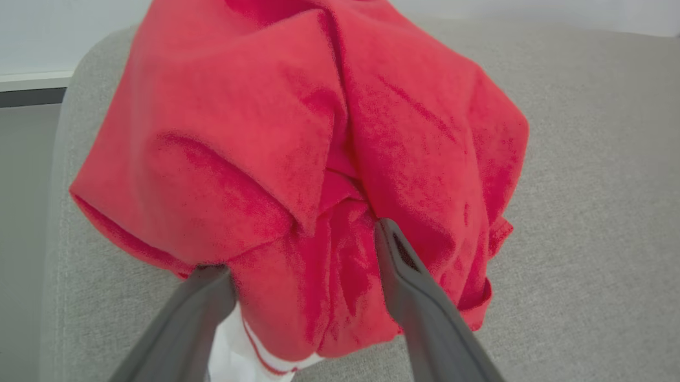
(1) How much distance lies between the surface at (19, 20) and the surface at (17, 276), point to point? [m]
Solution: Around 0.357 m.
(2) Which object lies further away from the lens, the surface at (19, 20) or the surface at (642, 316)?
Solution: The surface at (19, 20) is further away.
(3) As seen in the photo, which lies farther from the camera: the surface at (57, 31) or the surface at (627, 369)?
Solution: The surface at (57, 31) is deeper.
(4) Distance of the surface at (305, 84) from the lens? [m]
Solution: The depth is 0.094 m.
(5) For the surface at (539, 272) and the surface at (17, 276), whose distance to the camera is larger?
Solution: The surface at (17, 276) lies farther out.
